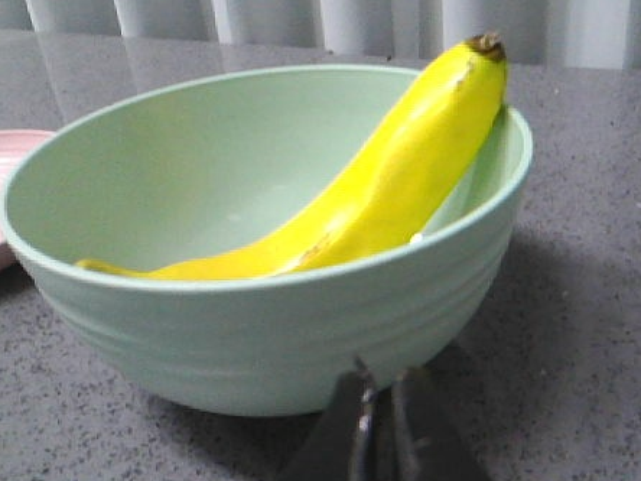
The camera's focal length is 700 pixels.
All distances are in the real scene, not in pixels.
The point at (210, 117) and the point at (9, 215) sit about 0.12 metres from each other.
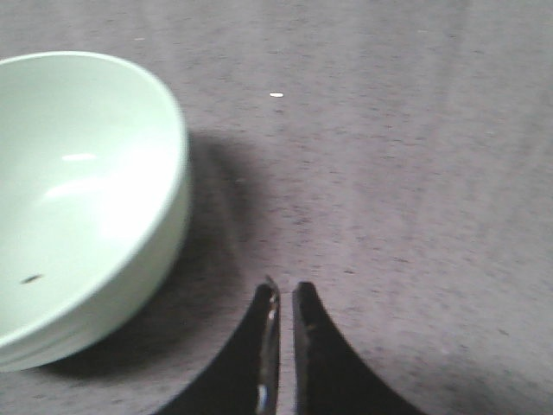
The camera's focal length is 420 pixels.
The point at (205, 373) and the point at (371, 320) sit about 0.19 metres from each other.
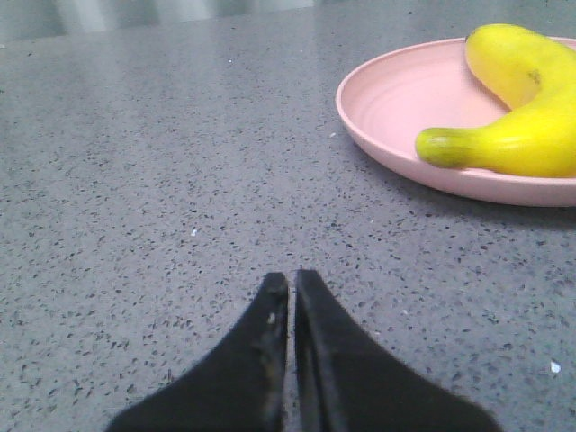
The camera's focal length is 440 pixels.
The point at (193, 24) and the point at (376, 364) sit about 0.60 metres from each other.
